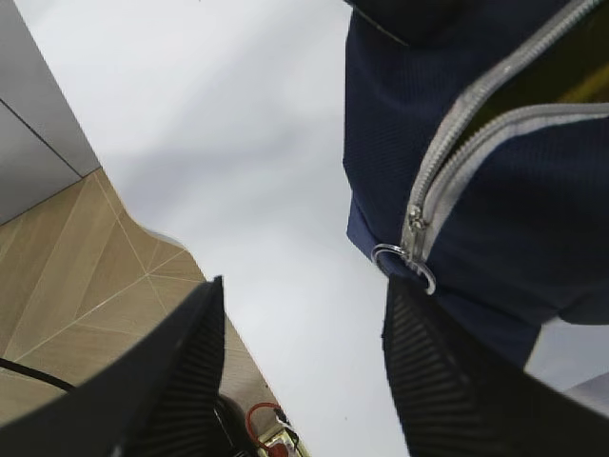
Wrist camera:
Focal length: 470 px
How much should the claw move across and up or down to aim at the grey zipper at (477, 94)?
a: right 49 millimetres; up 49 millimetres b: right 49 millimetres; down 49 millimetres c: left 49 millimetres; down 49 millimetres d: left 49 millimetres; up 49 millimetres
a: right 49 millimetres; up 49 millimetres

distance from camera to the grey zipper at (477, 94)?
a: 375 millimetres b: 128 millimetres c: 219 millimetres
b: 128 millimetres

